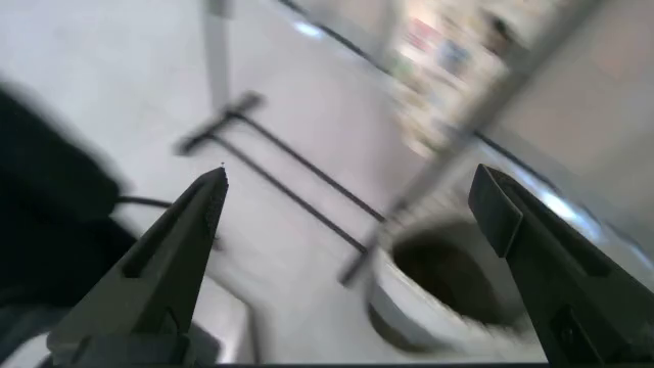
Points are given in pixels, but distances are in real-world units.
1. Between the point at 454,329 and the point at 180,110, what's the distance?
~114.5 centimetres
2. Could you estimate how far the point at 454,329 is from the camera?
~65.9 centimetres
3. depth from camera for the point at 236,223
~106.9 centimetres
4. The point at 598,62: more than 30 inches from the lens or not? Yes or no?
yes
